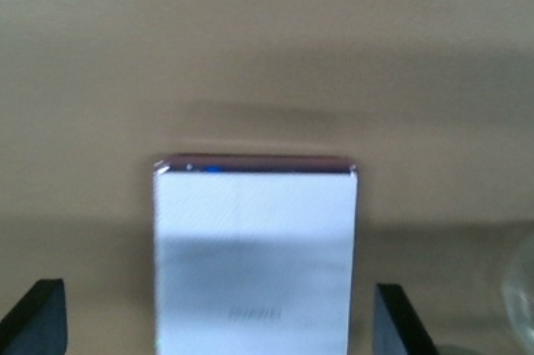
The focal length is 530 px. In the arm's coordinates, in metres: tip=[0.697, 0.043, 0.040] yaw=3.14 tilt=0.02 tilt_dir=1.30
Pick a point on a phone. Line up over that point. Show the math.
Phone: at (254, 231)
Spot straight below the gripper: (230, 249)
Offset right in the image ≈ 0.009 m
Offset up in the image ≈ 0.007 m
Image right, in the arm's axes = (cos(yaw), sin(yaw)) = (cos(3.14), sin(3.14)) = (-1.000, 0.002)
Image up, in the arm's axes = (-sin(yaw), cos(yaw)) = (-0.002, -1.000)
Move = offset right × image right + offset up × image up = 0.009 × (-1.000, 0.002) + 0.007 × (-0.002, -1.000) = (-0.009, -0.007) m
Goal = tip + move = (0.697, 0.043) + (-0.009, -0.007) = (0.688, 0.036) m
Length of the move = √((-0.009)² + (-0.007)²) = 0.011 m
Already lined up (within 0.02 m)? 0.011 < 0.02, so yes
